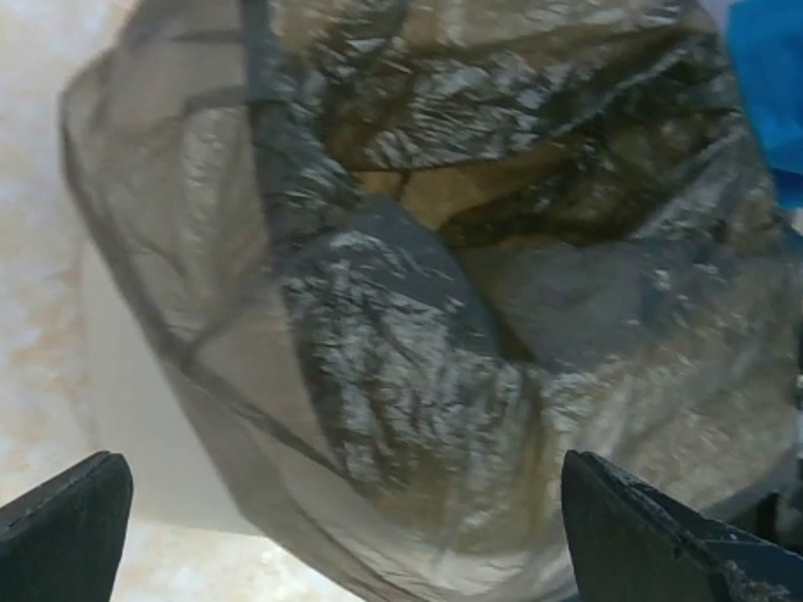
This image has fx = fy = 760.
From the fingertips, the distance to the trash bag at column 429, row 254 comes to 0.060 m.
